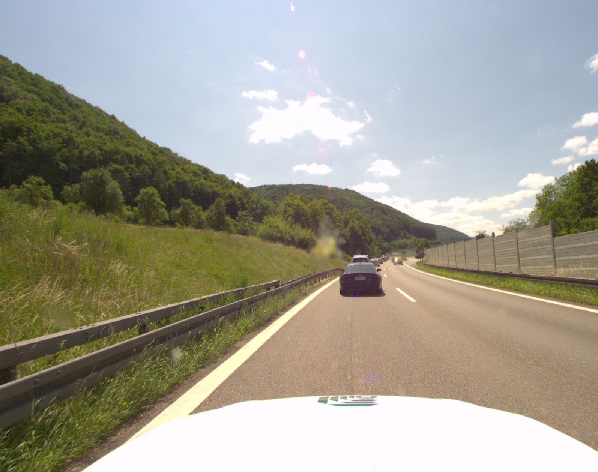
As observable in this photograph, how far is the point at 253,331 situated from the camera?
314 inches

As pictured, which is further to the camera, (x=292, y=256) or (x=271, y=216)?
(x=271, y=216)

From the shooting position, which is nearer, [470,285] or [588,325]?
[588,325]

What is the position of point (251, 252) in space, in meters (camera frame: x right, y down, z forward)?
(-3.60, 1.32, 29.91)

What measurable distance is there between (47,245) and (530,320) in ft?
40.3

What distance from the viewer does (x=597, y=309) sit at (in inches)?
354

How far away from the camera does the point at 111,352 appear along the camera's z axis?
4035 millimetres

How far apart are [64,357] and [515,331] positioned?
297 inches

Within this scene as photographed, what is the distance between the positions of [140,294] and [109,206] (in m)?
85.5

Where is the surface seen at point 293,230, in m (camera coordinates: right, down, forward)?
(-0.55, -0.97, 70.33)

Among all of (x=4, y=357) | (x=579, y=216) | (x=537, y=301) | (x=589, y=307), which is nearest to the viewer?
(x=4, y=357)

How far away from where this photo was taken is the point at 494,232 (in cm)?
2364

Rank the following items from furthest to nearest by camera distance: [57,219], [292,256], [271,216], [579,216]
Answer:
[271,216] → [579,216] → [292,256] → [57,219]

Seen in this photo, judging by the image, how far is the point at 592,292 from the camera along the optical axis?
10108 mm

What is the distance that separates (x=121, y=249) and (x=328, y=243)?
63956 millimetres

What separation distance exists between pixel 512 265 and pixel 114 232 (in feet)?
69.4

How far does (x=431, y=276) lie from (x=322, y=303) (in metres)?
20.1

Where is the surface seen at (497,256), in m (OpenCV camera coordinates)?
(13.60, 1.35, 23.36)

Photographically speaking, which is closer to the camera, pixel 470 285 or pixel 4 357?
pixel 4 357

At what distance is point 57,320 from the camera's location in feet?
17.2

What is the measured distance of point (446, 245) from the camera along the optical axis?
39984 millimetres

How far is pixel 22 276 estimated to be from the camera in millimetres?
7579

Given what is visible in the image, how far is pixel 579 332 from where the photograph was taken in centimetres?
652
